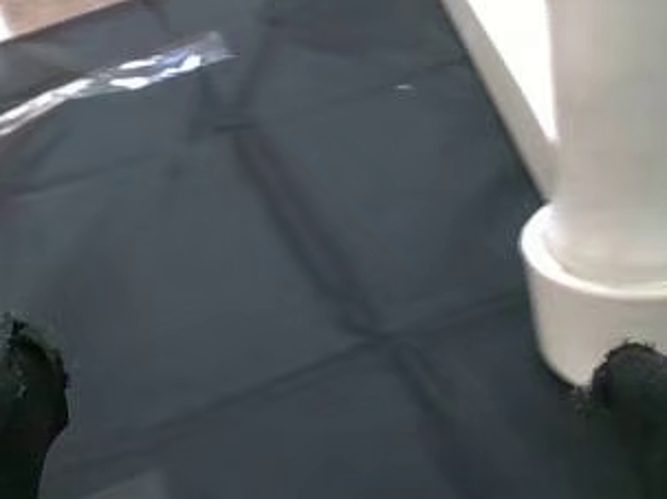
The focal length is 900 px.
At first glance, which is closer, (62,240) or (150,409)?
(150,409)

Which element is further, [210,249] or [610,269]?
[210,249]

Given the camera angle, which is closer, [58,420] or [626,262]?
[58,420]

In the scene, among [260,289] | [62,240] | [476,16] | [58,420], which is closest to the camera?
[58,420]

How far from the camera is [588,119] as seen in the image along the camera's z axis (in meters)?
0.20

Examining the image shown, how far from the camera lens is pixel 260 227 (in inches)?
12.82

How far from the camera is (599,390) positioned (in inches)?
4.40

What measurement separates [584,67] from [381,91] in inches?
8.76

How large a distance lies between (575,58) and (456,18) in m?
0.28

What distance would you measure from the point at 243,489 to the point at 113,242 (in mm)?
151

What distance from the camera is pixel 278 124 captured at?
0.41m

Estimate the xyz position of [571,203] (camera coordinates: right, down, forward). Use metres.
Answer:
(0.057, -0.011, 0.219)

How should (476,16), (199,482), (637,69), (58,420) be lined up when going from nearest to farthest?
1. (58,420)
2. (637,69)
3. (199,482)
4. (476,16)

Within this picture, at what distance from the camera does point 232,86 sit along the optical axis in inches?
18.28

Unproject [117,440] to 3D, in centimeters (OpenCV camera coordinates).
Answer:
(-5.8, 5.1, 23.9)

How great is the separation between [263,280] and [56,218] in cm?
12.0

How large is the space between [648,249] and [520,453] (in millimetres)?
55

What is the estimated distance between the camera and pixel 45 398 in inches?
3.90

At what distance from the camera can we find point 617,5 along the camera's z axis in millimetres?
184

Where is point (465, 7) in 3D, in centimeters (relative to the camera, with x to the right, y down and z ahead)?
(6.3, -11.6, 43.4)

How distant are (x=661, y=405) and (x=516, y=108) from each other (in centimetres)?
24.9

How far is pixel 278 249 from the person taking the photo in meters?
0.31

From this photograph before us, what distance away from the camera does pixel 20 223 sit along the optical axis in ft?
1.22
